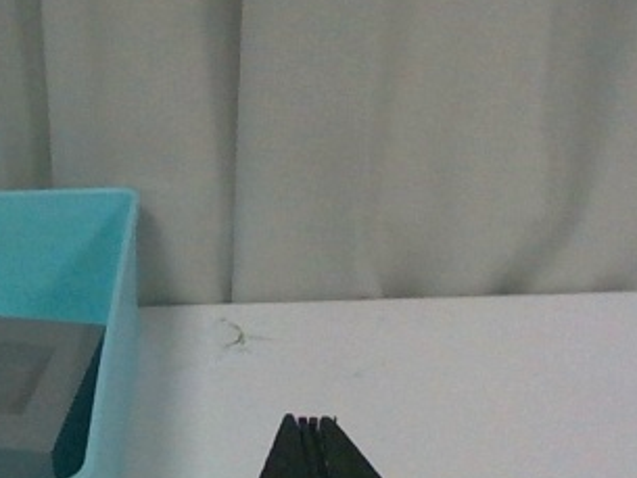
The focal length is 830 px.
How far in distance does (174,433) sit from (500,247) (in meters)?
0.256

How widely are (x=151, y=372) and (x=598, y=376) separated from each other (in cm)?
27.4

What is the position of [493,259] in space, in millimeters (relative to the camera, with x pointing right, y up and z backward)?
(117, -14, -587)

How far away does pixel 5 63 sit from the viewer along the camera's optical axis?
455 mm

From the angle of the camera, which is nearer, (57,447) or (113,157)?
(57,447)

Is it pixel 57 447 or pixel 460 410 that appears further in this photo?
pixel 460 410

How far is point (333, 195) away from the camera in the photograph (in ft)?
1.729

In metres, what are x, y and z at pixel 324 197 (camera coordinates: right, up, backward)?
(0.003, 0.026, -0.527)

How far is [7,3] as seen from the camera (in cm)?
43.8

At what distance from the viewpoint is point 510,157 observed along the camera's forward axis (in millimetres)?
540

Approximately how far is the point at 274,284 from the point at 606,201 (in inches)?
8.72

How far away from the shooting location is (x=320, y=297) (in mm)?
579

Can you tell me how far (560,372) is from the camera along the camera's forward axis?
0.535 metres

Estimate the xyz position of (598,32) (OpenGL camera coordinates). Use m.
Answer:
(0.157, 0.118, -0.497)

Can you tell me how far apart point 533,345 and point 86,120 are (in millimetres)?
315

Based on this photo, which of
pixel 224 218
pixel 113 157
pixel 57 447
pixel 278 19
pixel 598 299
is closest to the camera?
pixel 57 447

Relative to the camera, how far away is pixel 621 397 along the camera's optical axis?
51.8cm

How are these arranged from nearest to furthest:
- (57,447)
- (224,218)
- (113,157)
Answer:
(57,447)
(113,157)
(224,218)

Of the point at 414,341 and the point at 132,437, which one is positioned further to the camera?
the point at 414,341

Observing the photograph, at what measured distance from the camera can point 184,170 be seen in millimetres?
506

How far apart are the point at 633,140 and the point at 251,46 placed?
0.806 ft

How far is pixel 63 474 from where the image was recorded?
0.350 meters

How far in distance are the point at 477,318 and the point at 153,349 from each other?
217 mm
